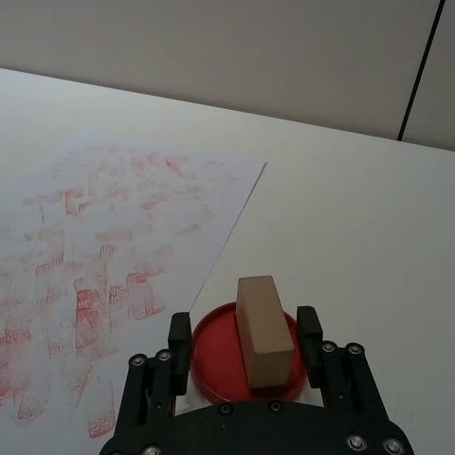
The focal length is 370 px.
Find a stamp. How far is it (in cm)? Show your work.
Position in the image: (265, 330)
Opposite edges: (254, 276), (275, 386)
Apparent size = sqrt((275 - 254)**2 + (386 - 276)**2) = 112 px
Physical size ~ 5.3 cm
Distance = focal length * physical size / apparent size = 370 * 5.3 / 112 = 17.5 cm
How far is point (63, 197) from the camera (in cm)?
31.1
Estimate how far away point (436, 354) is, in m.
0.205
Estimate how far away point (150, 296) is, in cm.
23.0
